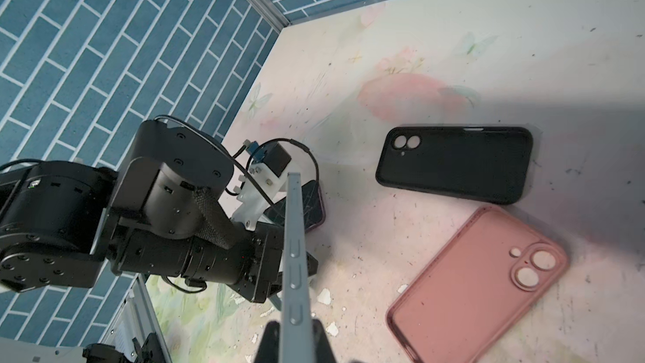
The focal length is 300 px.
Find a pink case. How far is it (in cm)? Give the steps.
Pixel: (473, 301)
Endpoints: (409, 356), (533, 228)
Size in the image = √((533 − 409)² + (356 − 228)²) = 178 px
Physical size ≈ 15.3 cm
Distance from the camera = focal length × physical size / size in the image = 300 × 15.3 / 178 = 25.8 cm
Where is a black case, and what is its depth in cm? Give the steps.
Pixel: (454, 164)
Endpoints: (448, 196), (459, 126)
Size in the image = √((459 − 448)² + (196 − 126)²) = 71 px
Physical size ≈ 7.7 cm
Distance from the camera = focal length × physical size / size in the image = 300 × 7.7 / 71 = 32.5 cm
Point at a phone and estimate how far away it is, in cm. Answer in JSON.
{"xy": [313, 206], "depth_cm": 42.9}
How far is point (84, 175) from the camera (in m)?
0.205
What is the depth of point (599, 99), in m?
0.261
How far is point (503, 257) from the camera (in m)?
0.259
